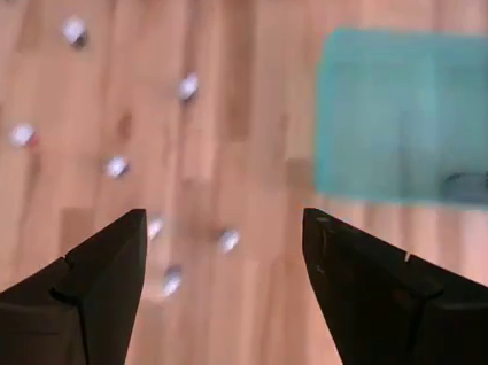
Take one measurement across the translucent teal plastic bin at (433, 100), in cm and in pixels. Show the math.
Actual span ≈ 20.7 cm
Opposite edges: (430, 201), (437, 35)
Apparent span = sqrt((437 - 430)^2 + (201 - 35)^2) = 166 px
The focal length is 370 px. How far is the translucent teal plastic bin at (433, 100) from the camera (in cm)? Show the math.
Distance from the camera = focal length * actual span / apparent span = 370 * 20.7 / 166 = 46.1 cm
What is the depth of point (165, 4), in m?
0.47
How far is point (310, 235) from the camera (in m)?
0.10
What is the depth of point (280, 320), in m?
0.43
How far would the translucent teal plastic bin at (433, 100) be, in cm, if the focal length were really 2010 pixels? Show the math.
Distance from the camera = focal length * actual span / apparent span = 2010 * 20.7 / 166 = 250.6 cm
